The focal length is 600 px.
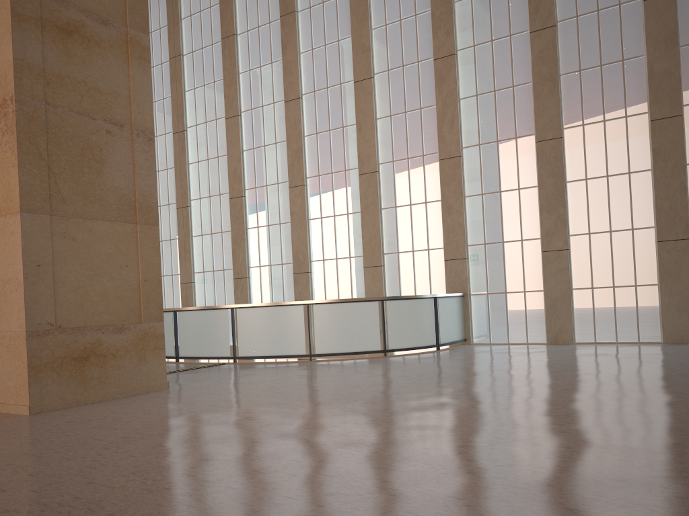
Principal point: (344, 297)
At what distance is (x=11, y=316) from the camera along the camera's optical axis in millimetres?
10505

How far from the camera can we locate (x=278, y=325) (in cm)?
1742

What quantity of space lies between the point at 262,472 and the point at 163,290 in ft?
78.6

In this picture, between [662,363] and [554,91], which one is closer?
[662,363]

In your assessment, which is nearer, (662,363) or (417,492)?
(417,492)

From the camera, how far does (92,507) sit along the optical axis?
16.9ft

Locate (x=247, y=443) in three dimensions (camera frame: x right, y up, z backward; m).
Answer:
(-1.19, -1.79, -7.29)

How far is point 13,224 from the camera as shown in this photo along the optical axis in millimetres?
10427

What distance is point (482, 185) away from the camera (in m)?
20.0

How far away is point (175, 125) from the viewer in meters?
27.7

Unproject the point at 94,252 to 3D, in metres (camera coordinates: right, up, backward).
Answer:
(-4.84, 0.87, -11.53)

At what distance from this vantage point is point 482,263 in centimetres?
2009

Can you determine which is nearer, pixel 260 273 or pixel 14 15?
pixel 14 15

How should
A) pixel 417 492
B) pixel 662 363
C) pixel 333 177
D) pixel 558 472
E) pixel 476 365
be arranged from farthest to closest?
pixel 333 177 → pixel 476 365 → pixel 662 363 → pixel 558 472 → pixel 417 492

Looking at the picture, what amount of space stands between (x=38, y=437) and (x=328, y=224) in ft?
53.3

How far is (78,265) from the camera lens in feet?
36.8

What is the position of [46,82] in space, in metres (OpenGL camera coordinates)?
(-5.43, 3.92, -10.87)

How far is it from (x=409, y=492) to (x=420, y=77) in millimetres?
18777

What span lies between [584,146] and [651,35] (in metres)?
3.45

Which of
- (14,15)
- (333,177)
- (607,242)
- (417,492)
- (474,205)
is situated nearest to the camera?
(417,492)

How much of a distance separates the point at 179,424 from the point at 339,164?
53.0 ft

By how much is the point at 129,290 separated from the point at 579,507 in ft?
32.7

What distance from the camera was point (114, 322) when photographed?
11828 mm
